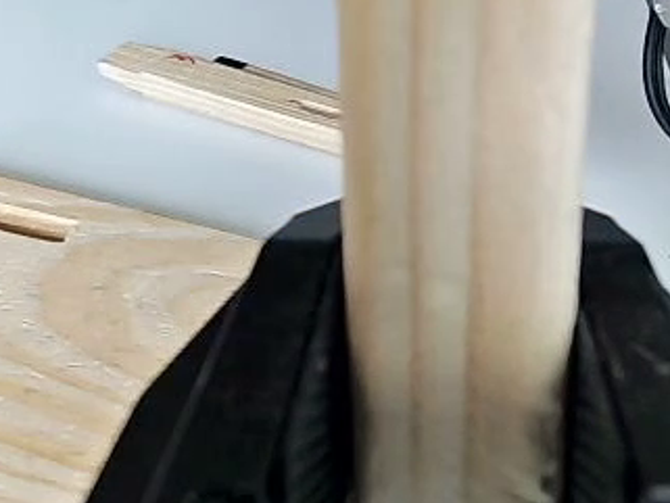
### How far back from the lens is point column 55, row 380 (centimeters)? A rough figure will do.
about 25 cm

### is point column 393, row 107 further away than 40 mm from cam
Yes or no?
yes

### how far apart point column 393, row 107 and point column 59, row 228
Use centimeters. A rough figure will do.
about 27 cm

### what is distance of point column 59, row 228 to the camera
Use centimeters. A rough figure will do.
about 30 cm

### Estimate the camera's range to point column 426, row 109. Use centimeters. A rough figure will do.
about 6 cm

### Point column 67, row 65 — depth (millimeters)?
about 424 mm

